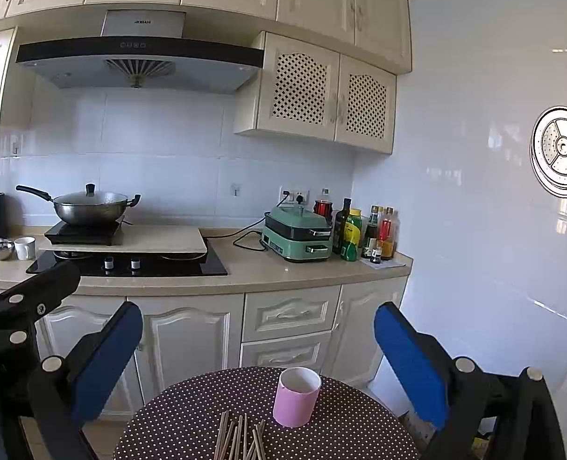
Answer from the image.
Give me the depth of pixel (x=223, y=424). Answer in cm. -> I'd say 45.9 cm.
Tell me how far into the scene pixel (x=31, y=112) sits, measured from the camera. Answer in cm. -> Depth: 90.7 cm.
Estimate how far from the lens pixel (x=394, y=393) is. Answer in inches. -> Estimated at 50.4 in.
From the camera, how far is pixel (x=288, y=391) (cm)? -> Depth: 46.1 cm.
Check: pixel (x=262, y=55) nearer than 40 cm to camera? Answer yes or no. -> No.
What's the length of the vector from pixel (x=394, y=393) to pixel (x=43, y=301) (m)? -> It comes to 1.625 m.
